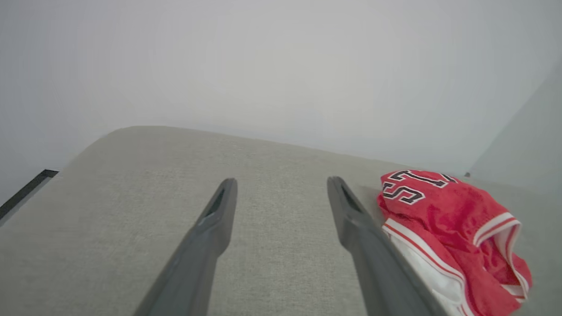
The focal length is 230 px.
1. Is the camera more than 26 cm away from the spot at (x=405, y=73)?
Yes.
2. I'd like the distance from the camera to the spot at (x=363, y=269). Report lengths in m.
Maybe 0.069 m.
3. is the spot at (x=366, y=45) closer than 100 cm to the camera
Yes.
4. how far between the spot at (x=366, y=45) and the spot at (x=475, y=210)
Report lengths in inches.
Roughly 15.7 in.
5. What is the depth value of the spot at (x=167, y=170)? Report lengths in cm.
Roughly 34.6 cm from the viewpoint.
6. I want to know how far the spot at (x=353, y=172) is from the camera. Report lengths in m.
Approximately 0.425 m.
